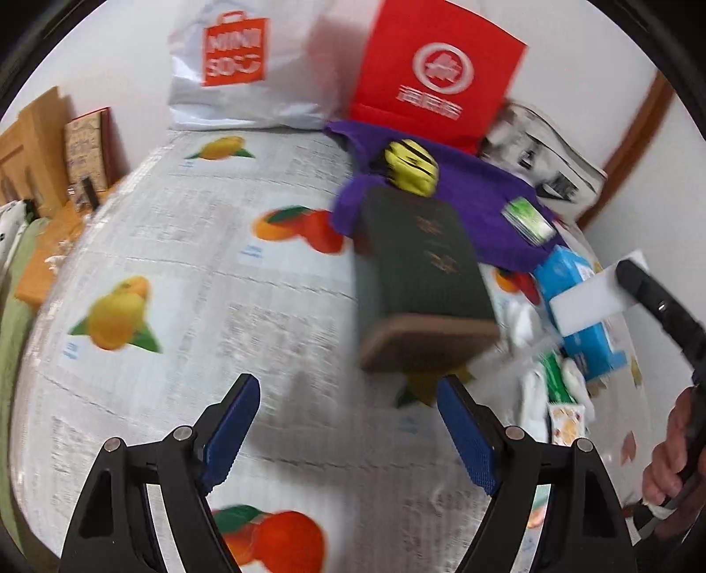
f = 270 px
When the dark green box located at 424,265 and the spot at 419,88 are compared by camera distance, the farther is the spot at 419,88.
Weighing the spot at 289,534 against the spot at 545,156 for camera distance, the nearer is the spot at 289,534.
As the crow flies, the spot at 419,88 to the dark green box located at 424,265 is 33.5 cm.
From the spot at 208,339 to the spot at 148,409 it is 6.2 cm.
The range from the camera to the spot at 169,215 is 20.2 cm.
